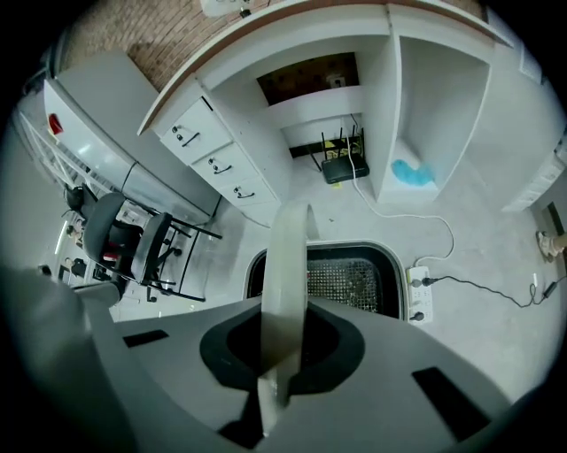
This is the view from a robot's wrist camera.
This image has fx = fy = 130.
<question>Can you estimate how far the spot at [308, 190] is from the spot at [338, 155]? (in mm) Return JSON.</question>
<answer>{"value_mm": 315}</answer>
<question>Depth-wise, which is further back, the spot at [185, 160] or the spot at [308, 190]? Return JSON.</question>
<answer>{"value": "spot at [308, 190]"}</answer>
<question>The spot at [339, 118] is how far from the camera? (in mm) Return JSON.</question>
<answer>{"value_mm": 639}</answer>
